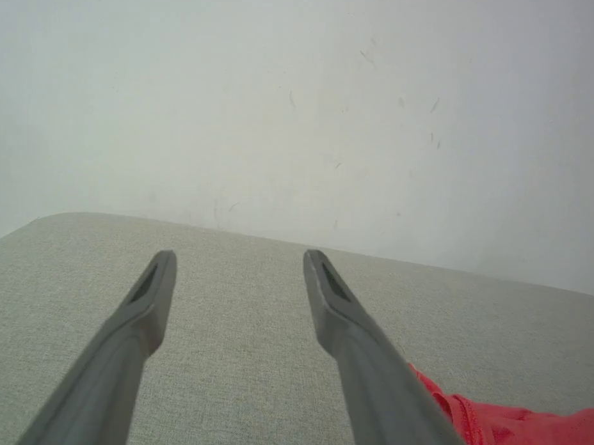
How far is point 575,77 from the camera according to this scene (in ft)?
2.099

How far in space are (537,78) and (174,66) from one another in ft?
2.243

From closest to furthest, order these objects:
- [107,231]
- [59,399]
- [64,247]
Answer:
[59,399], [64,247], [107,231]

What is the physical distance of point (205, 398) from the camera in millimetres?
231

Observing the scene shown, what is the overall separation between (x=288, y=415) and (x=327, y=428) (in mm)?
30

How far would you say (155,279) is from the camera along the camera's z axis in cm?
8.3

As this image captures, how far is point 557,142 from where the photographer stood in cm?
68.5

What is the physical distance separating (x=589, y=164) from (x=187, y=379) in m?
0.864

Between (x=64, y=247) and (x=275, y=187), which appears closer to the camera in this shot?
(x=64, y=247)

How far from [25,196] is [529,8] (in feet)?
3.599

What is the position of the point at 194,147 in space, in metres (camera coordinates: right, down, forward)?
(-0.215, -0.159, 0.644)

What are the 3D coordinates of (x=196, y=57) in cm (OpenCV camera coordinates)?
(-18.9, -31.3, 58.2)

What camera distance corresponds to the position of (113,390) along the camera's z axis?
5.7 centimetres

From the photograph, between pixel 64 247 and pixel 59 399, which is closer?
pixel 59 399

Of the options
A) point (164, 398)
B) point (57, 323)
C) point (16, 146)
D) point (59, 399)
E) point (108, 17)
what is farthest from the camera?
point (16, 146)

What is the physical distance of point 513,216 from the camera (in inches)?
29.15

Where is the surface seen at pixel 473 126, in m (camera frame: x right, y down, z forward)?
(0.342, -0.187, 0.665)

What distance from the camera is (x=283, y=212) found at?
0.711 metres

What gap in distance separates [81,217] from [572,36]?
0.930 meters

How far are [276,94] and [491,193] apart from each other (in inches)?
19.59

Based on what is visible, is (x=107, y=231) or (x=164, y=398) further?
(x=107, y=231)

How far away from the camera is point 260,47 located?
58.6cm

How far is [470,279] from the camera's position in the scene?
1.838 feet
